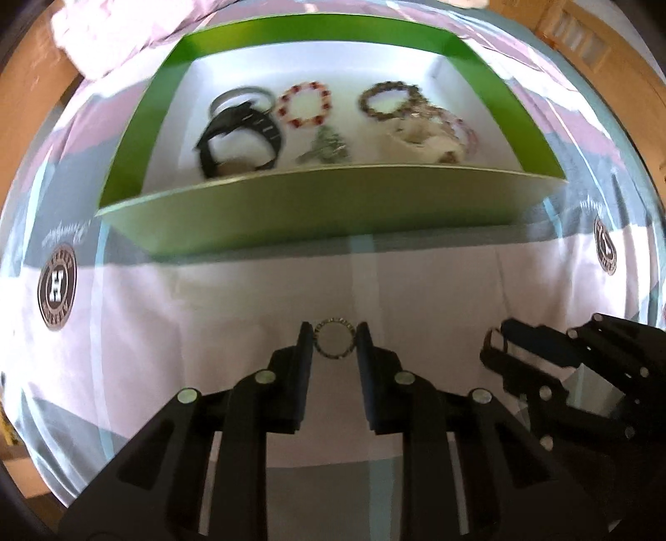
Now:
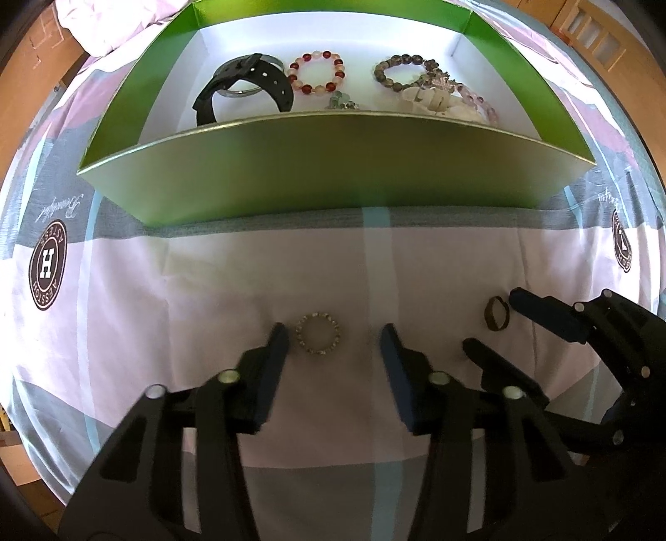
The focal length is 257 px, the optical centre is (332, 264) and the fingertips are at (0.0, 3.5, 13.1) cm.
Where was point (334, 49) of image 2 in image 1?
[321, 78]
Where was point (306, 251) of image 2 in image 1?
[300, 278]
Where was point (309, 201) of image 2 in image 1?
[302, 234]
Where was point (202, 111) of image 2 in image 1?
[204, 151]
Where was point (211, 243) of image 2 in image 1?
[216, 272]
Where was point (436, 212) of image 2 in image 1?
[416, 236]
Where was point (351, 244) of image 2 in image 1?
[340, 270]
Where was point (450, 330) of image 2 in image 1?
[430, 340]
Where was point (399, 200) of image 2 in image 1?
[383, 227]
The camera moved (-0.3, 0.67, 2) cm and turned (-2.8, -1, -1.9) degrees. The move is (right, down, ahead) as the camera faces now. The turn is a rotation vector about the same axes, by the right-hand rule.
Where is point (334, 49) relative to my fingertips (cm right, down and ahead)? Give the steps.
In image 1: (321, 78)
Lens distortion: too large to triangulate
Depth by eye ≈ 18.3 cm
Right of the camera ≈ 0.2 cm
Down from the camera ≈ -20.9 cm
Offset = (right, down, depth) − fingertips = (0.2, -20.9, 18.3) − (0.0, 3.5, 13.1) = (0.2, -24.4, 5.2) cm
If I closed now, would that point be between the fingertips? no
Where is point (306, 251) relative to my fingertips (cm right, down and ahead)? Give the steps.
In image 1: (300, 278)
Lens distortion: small
With the camera's turn undone = (300, 278) rotated by (2.8, 1, 1.9) degrees = (304, 264)
Disparity in y = 264 − 251 = 13 px
Pixels from centre = 264 − 264 = 0 px
Depth = (focal length × move down − pixels from centre × move ahead) ÷ disparity = (257 × 0.67 − 0 × 2) ÷ 13 = (172.19 − 0) ÷ 13 = 172.19 ÷ 13 = 13.2 cm
Right of the camera = (x − centre x) × depth ÷ focal length = (306 − 332) × 13.2 ÷ 257 = -1.3 cm
Down from the camera = (y − centre y) × depth ÷ focal length = (251 − 264) × 13.2 ÷ 257 = -0.7 cm
Offset = (right, down, depth) − fingertips = (-1.3, -0.7, 13.2) − (0.0, 3.5, 13.1) = (-1.3, -4.2, 0.1) cm
If I closed now, would that point be between the fingertips? no
